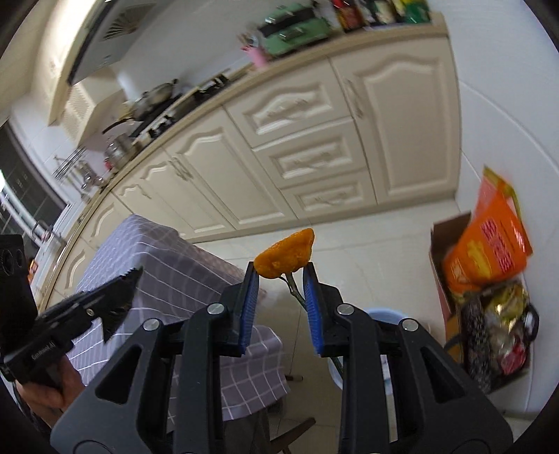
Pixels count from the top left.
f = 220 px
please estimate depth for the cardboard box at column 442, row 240 64.8 cm
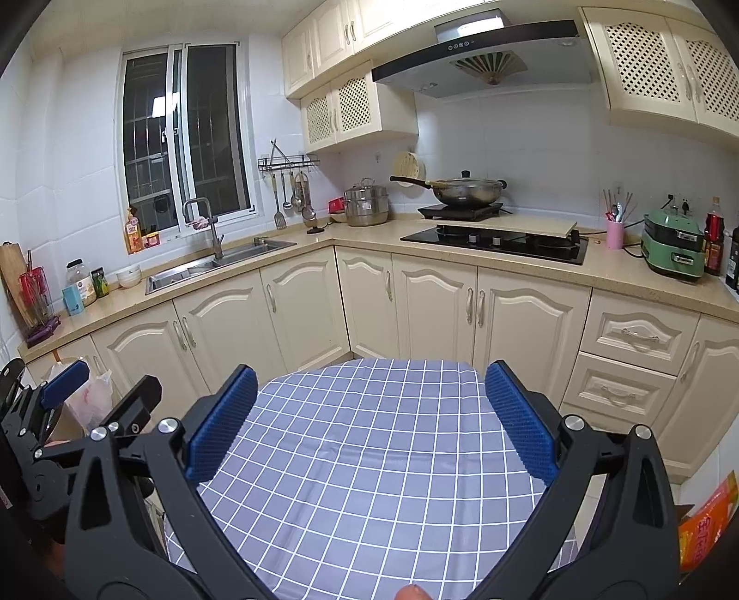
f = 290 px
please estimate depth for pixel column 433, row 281 110.4 cm
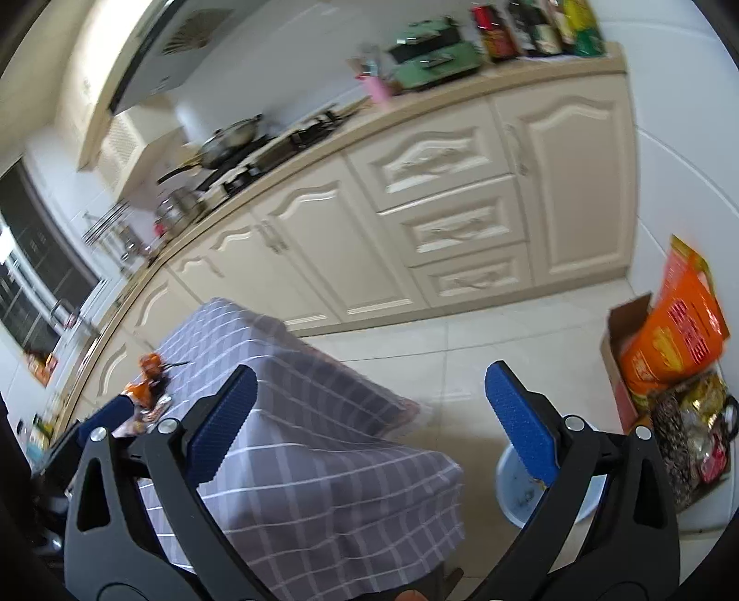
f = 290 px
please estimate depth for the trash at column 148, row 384 34.2 cm
